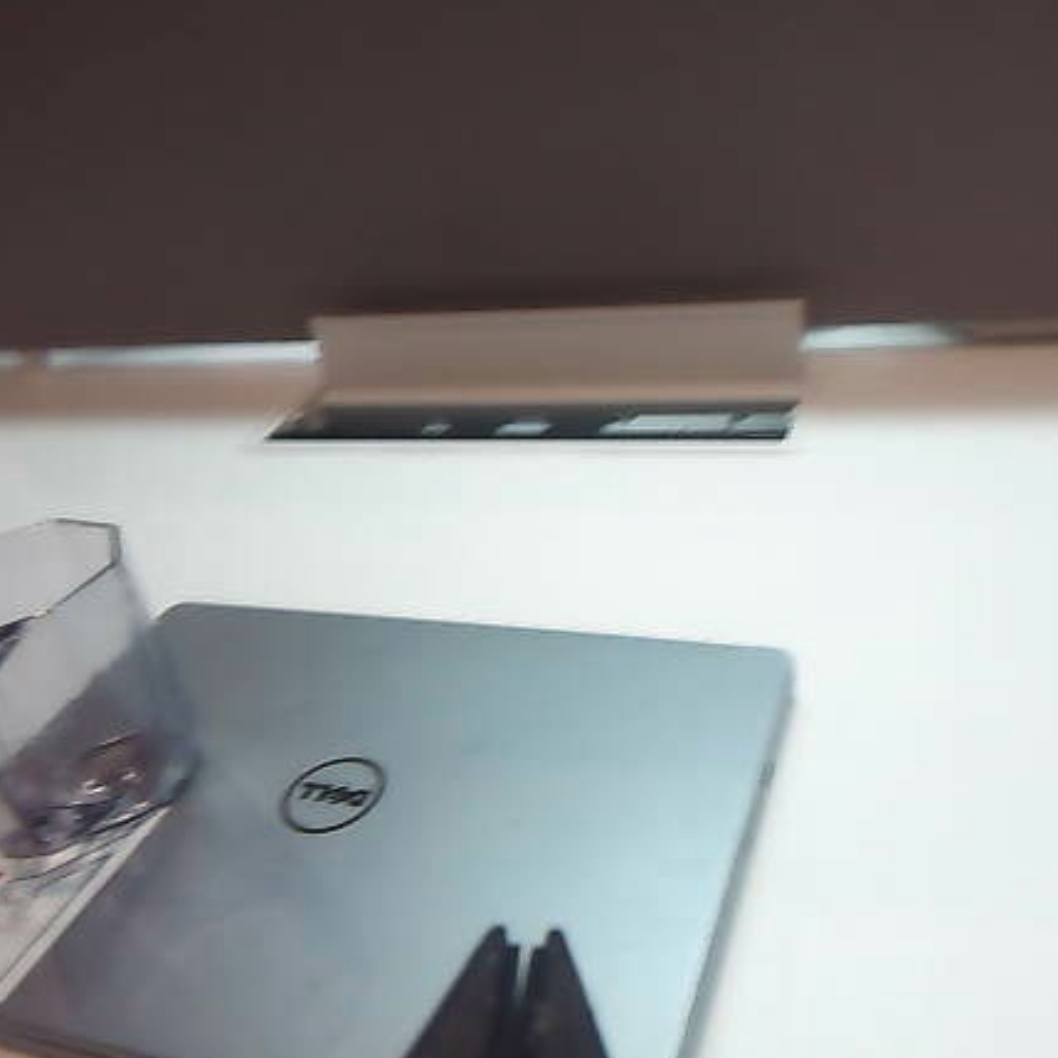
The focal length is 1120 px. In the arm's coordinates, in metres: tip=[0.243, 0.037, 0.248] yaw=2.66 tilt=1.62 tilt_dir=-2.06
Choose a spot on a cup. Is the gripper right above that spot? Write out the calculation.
Cup: at (40, 686)
Going straight down, the gripper lands: below the image
Error right in the image ≈ -0.218 m
Error up in the image ≈ 0.247 m
Image right, in the arm's axes = (cos(yaw), sin(yaw)) = (cos(2.66), sin(2.66)) = (-0.886, 0.463)
Image up, in the arm's axes = (-sin(yaw), cos(yaw)) = (-0.463, -0.886)
Move = error right × image right + error up × image up = -0.218 × (-0.886, 0.463) + 0.247 × (-0.463, -0.886) = (0.079, -0.320) m
New position = tip + move = (0.243, 0.037) + (0.079, -0.320) = (0.322, -0.283) m
Distance to move = √(0.079² + (-0.320)²) = 0.330 m
Lined up (within 0.02 m)? 0.330 ≥ 0.02, so no
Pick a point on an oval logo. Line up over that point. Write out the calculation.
Oval logo: at (329, 797)
Going straight down, the gripper lands: below the image
Error right in the image ≈ -0.141 m
Error up in the image ≈ 0.268 m
Image right, in the arm's axes = (cos(yaw), sin(yaw)) = (cos(2.66), sin(2.66)) = (-0.886, 0.463)
Image up, in the arm's axes = (-sin(yaw), cos(yaw)) = (-0.463, -0.886)
Move = error right × image right + error up × image up = -0.141 × (-0.886, 0.463) + 0.268 × (-0.463, -0.886) = (0.001, -0.303) m
New position = tip + move = (0.243, 0.037) + (0.001, -0.303) = (0.244, -0.266) m
Distance to move = √(0.001² + (-0.303)²) = 0.303 m
Already lined up (within 0.02 m)? 0.303 ≥ 0.02, so no
